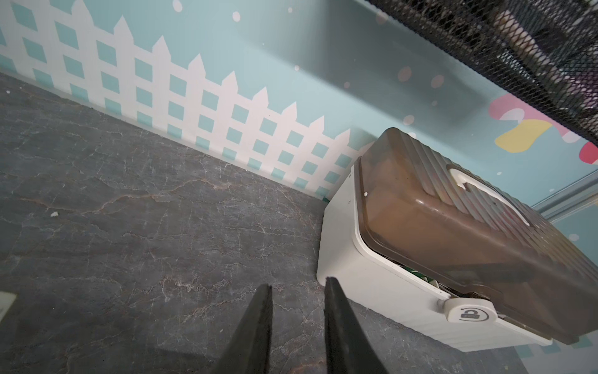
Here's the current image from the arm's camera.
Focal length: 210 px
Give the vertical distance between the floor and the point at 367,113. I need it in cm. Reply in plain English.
Its height is 19.7 centimetres.
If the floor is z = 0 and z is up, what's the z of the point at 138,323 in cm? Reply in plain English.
Its height is 0.0 centimetres.
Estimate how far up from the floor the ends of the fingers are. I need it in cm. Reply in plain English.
The drop is 22.0 centimetres.
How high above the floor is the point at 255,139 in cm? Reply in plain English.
Its height is 5.0 centimetres.
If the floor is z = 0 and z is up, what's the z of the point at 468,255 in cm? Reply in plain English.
It's 19.0 centimetres up.
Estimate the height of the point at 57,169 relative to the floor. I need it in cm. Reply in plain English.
It's 0.0 centimetres up.
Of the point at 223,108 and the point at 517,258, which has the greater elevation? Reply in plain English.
It's the point at 517,258.
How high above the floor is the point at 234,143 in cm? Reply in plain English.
It's 1.9 centimetres up.
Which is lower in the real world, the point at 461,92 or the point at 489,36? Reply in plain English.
It's the point at 461,92.
